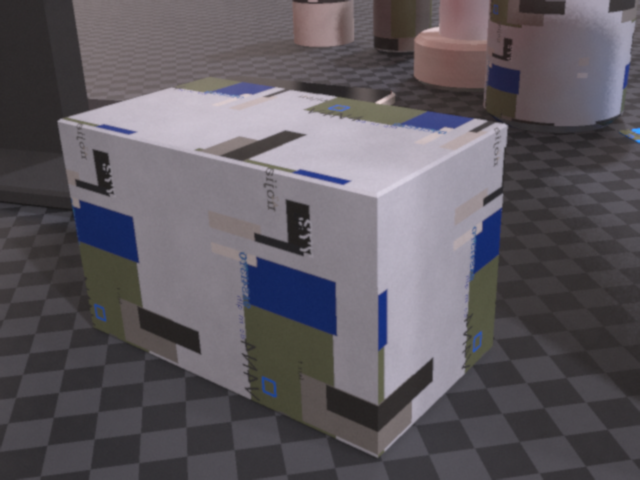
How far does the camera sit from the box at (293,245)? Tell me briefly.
Roughly 213 millimeters.
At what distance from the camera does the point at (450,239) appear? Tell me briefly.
Looks like 227 millimeters.
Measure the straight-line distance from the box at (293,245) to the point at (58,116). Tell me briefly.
Just about 279 millimeters.
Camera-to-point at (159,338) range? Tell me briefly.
Close to 268 millimeters.
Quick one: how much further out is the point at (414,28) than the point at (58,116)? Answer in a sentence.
That's about 261 millimeters.
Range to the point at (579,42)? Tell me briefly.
463 millimeters or so.
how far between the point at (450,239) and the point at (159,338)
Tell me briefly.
Close to 106 millimeters.
